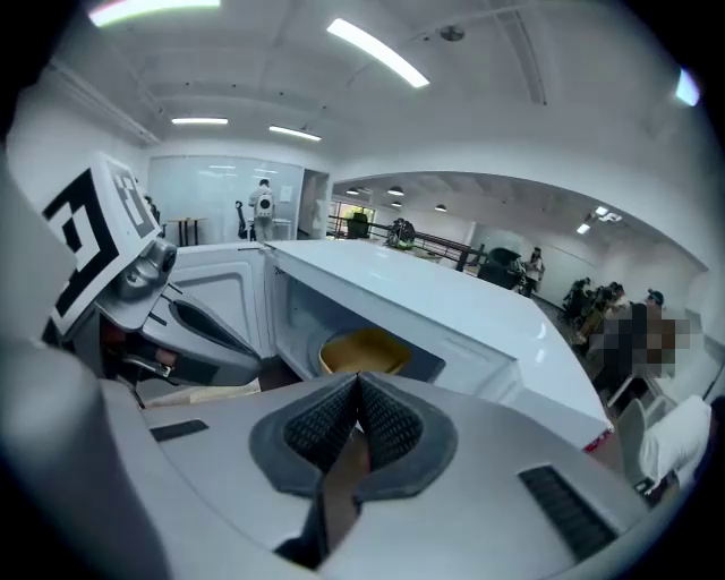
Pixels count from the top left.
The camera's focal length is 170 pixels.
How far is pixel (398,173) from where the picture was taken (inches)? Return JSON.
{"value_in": 120.9}
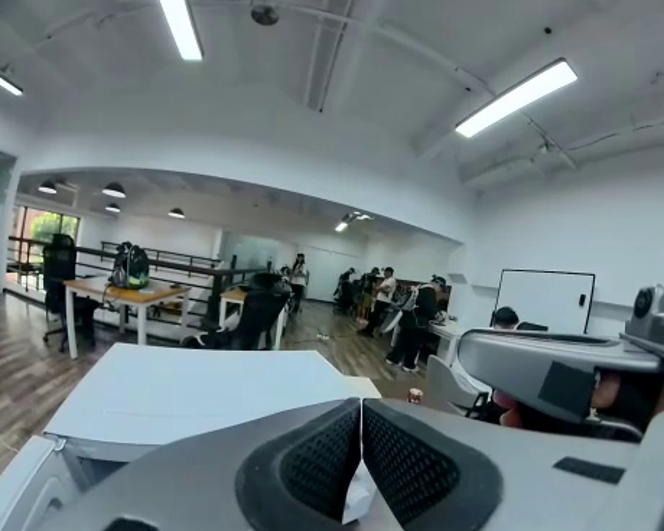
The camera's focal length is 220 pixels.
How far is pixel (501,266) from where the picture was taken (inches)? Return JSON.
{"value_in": 97.5}
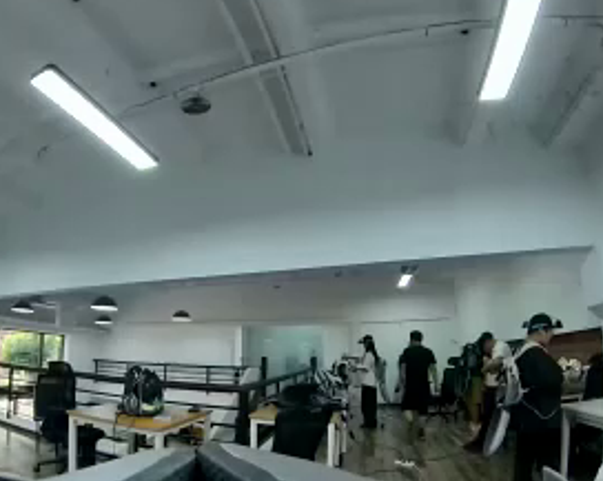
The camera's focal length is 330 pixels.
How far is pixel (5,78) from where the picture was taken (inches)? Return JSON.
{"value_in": 83.1}
